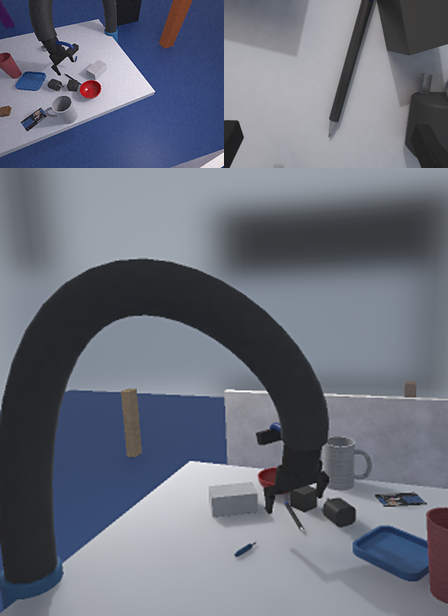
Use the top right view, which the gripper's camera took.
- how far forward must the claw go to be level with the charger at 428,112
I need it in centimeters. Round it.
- About 2 cm
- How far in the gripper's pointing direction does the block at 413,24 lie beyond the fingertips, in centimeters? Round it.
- About 3 cm
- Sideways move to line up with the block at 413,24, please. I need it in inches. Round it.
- 2 in to the right
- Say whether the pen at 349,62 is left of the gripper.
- Nope
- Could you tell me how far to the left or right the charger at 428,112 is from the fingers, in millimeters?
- 67 mm to the right
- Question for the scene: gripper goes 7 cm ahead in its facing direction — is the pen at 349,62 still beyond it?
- Nope
